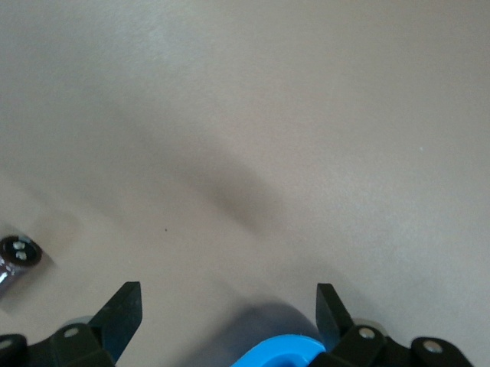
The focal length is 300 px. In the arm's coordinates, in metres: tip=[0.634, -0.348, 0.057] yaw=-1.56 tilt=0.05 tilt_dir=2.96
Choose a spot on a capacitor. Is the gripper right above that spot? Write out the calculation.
Capacitor: pixel (21, 254)
Spot straight below the gripper: (234, 256)
Offset right in the image ≈ -0.155 m
Offset up in the image ≈ 0.010 m
Image right, in the arm's axes = (cos(yaw), sin(yaw)) = (cos(-1.56), sin(-1.56)) = (0.011, -1.000)
Image up, in the arm's axes = (-sin(yaw), cos(yaw)) = (1.000, 0.011)
Move = offset right × image right + offset up × image up = -0.155 × (0.011, -1.000) + 0.010 × (1.000, 0.011) = (0.008, 0.155) m
Target = tip + move = (0.634, -0.348) + (0.008, 0.155) = (0.642, -0.193) m
Distance to move = √(0.008² + 0.155²) = 0.155 m
Lined up (within 0.02 m)? 0.155 ≥ 0.02, so no
